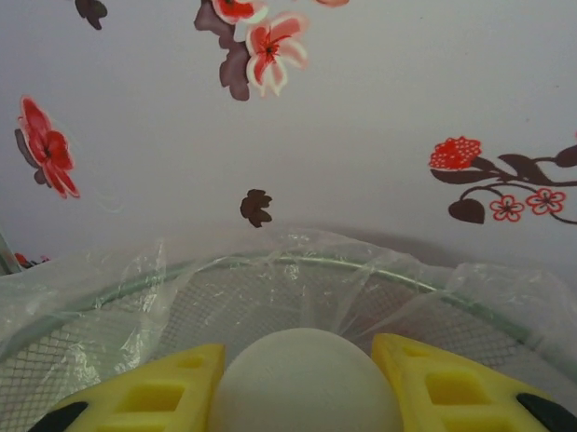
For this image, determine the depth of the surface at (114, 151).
Approx. 368 millimeters.
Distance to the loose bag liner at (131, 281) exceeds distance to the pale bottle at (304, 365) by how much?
Approx. 92 millimeters.
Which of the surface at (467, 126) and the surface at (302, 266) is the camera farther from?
The surface at (467, 126).
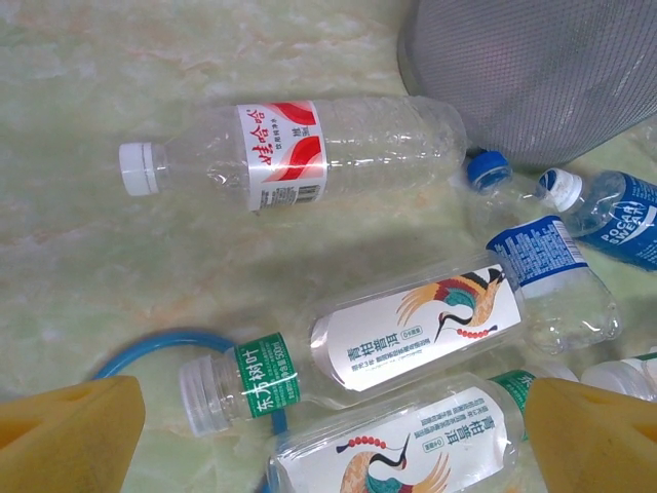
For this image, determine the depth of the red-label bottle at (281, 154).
Approx. 240 millimeters.
